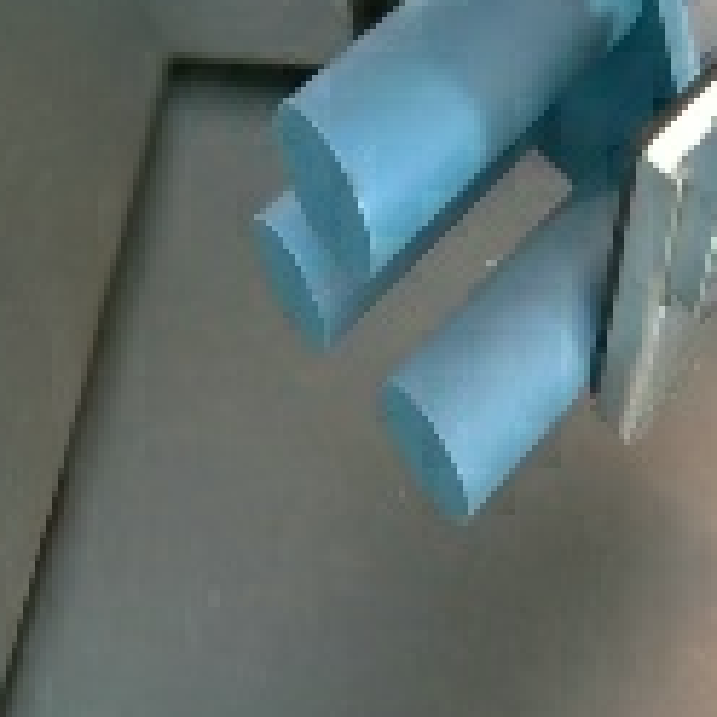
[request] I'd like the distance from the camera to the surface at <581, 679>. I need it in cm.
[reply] The depth is 21.4 centimetres.
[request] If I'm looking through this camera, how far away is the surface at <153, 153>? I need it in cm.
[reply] Estimated at 30.6 centimetres.
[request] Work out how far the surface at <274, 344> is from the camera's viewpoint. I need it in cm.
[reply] 26.8 centimetres.
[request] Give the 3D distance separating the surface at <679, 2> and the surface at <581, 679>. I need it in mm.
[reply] ~128 millimetres
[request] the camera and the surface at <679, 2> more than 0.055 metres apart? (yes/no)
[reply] yes
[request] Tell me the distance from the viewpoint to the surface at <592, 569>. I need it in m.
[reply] It's about 0.228 metres away.
